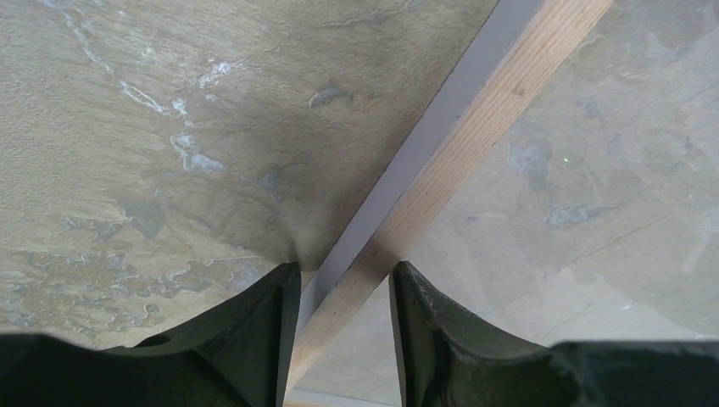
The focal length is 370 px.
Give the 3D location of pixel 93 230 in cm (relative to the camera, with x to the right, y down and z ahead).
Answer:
(-10.1, 0.9, 13.4)

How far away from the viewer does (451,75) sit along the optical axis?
10.8cm

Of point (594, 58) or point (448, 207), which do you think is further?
point (448, 207)

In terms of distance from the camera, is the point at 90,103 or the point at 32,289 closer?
the point at 90,103

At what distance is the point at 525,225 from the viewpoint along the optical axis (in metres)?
0.15

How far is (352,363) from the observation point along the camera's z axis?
203 millimetres

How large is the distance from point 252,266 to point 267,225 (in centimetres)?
2.4

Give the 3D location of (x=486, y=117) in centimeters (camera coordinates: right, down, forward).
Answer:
(3.3, -2.4, 9.8)

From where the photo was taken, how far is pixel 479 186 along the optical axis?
135mm

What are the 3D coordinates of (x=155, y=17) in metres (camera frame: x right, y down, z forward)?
(-0.055, -0.049, 0.094)

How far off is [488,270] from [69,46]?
167mm

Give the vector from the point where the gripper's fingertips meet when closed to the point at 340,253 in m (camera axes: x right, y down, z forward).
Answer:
(-0.002, -0.007, -0.009)

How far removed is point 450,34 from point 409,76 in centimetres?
1.6

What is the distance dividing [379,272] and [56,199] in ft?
0.38

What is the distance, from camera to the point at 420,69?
0.11 metres

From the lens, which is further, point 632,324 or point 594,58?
point 632,324

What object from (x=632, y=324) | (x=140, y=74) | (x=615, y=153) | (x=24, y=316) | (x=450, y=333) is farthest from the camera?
(x=632, y=324)

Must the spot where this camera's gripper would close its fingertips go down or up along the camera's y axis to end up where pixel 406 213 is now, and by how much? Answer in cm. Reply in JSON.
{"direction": "up", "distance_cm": 2.3}

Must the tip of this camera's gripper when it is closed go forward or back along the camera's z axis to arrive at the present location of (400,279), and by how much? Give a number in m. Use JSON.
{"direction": "back", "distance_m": 0.022}

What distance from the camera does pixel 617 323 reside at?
200mm

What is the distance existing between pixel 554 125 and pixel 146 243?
15.5cm

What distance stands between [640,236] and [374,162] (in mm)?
126

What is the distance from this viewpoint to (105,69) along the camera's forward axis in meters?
0.10

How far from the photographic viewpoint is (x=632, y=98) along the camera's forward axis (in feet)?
0.39

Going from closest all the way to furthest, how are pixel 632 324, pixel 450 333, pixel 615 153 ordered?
pixel 450 333, pixel 615 153, pixel 632 324

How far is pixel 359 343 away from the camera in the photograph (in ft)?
0.63

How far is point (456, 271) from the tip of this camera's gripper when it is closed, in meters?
0.05
